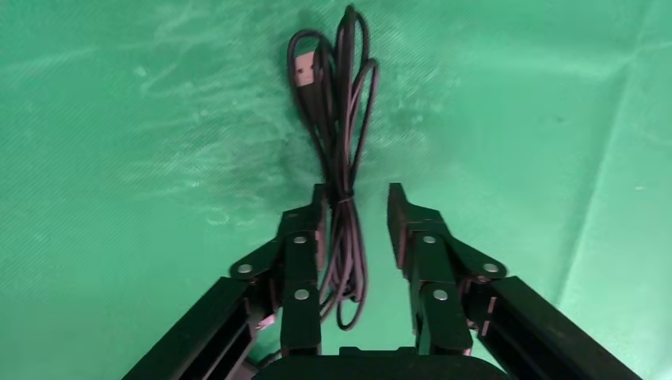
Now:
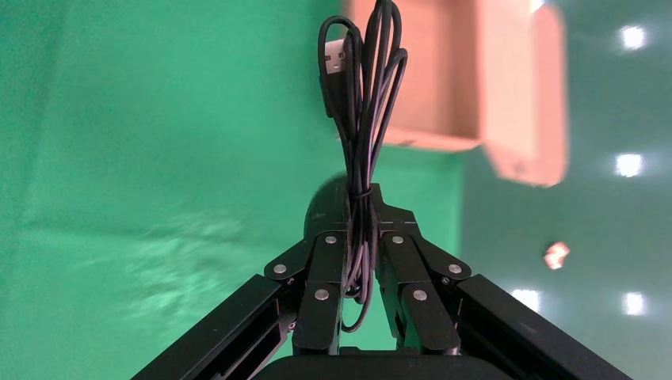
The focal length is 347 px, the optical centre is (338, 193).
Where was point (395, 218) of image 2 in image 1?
on the gripper
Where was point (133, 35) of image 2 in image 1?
out of view
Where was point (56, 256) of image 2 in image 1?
out of view
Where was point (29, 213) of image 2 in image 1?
out of view
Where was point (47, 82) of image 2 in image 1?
out of view
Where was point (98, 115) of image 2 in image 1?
out of view
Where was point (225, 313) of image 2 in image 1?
on the gripper
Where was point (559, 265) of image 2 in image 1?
out of view
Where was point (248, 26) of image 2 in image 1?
out of view
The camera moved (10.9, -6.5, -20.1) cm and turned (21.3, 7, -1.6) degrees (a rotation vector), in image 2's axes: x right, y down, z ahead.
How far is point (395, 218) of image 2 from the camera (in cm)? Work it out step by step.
Same point in image 1: it moves with the camera, so can't triangulate
Depth ≈ 12.9 cm
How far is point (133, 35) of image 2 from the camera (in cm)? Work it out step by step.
Same point in image 1: out of view, so can't triangulate
Depth ≈ 29.3 cm
